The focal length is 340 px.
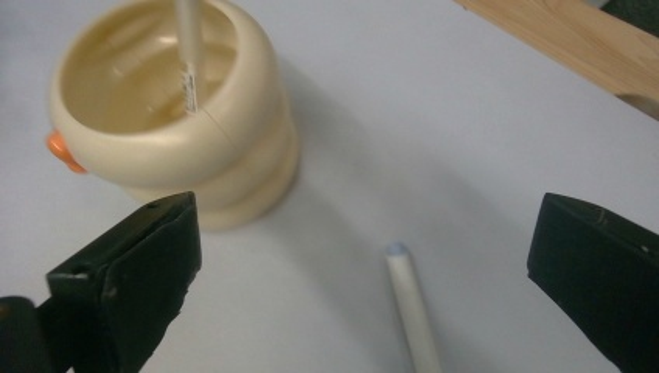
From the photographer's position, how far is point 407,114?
0.784ft

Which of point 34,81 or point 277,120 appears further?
point 34,81

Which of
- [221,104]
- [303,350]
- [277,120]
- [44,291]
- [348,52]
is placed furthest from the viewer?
[348,52]

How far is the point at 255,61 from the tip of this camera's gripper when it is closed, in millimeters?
78

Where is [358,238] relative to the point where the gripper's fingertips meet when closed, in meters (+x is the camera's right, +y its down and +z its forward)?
(0.009, 0.025, 0.094)

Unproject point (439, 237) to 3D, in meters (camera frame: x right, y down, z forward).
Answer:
(0.066, 0.031, 0.203)

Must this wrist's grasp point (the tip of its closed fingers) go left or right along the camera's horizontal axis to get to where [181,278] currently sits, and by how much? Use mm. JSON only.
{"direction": "left", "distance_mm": 42}

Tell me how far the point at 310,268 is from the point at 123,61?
0.153 m

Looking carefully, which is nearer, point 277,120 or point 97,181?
point 277,120

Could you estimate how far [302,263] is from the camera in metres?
0.202

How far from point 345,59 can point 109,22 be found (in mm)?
157

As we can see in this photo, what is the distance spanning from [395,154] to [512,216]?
8.1 cm

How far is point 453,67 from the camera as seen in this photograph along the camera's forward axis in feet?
0.831

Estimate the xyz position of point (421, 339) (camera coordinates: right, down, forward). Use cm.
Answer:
(4.9, 8.2, 17.9)

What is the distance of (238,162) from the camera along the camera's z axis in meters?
0.153

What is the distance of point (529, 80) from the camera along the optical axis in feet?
0.803

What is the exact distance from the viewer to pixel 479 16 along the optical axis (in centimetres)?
27.3

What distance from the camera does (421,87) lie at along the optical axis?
9.75 inches

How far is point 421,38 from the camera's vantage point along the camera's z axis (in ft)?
0.875

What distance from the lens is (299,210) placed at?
216 mm

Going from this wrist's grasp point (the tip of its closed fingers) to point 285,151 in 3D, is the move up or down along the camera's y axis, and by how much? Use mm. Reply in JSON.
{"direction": "up", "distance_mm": 26}

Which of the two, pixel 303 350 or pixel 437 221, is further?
pixel 437 221

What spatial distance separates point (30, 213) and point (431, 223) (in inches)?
10.46

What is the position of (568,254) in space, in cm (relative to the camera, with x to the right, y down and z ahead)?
(5.3, 1.5, 7.5)

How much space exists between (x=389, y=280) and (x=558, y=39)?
0.255m

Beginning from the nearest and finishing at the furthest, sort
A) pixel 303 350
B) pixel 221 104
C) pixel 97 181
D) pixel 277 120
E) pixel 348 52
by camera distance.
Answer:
pixel 221 104
pixel 277 120
pixel 303 350
pixel 97 181
pixel 348 52

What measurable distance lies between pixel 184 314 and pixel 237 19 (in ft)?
0.531
